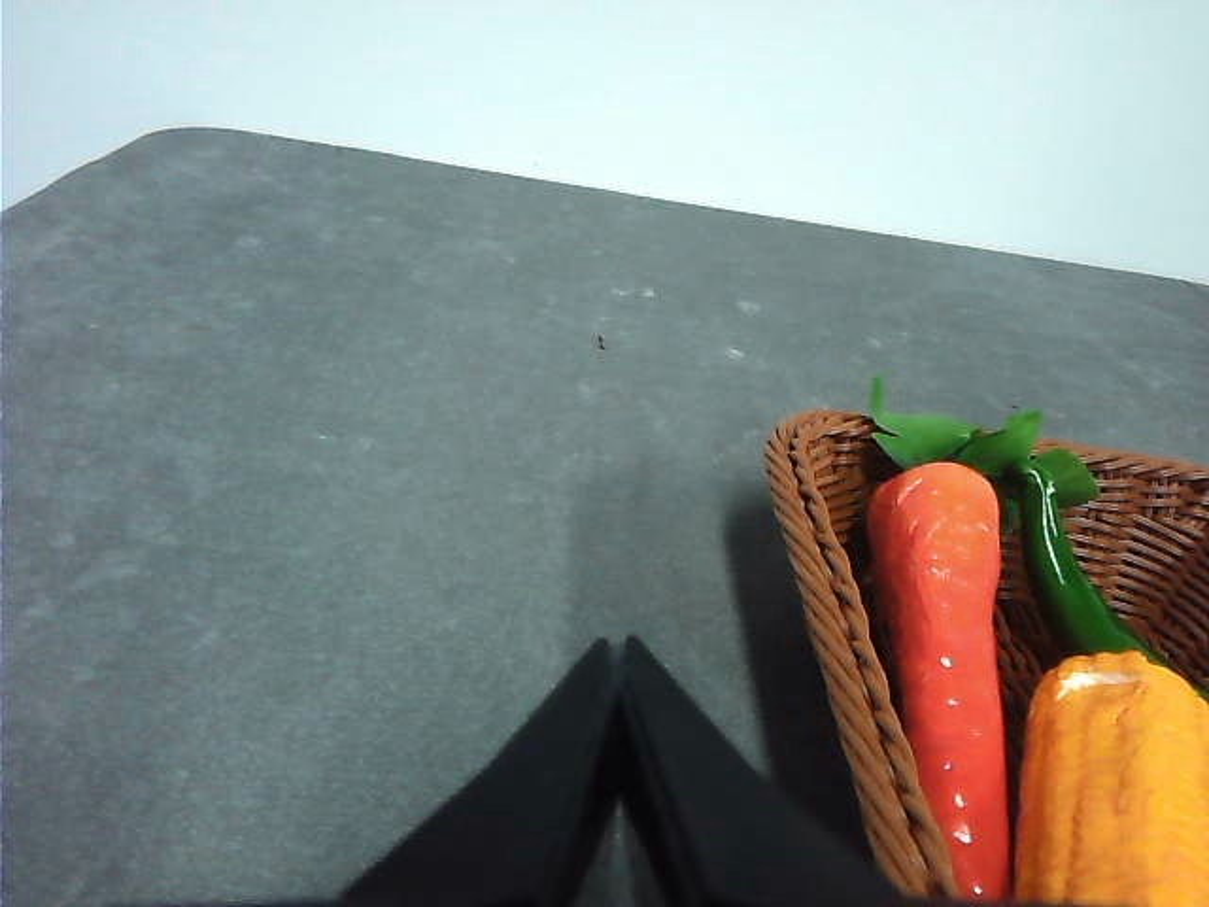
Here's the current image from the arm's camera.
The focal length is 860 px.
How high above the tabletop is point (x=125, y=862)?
approximately 0.0 inches
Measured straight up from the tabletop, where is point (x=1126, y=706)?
approximately 2.2 inches
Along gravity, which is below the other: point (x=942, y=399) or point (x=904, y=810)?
point (x=942, y=399)
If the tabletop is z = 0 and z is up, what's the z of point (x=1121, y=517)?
approximately 1.8 inches
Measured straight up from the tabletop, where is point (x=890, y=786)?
approximately 2.5 inches
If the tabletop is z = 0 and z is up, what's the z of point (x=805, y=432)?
approximately 2.7 inches
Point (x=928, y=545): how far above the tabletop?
approximately 2.5 inches
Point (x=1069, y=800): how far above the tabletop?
approximately 1.9 inches
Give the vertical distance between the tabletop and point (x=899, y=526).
approximately 2.4 inches
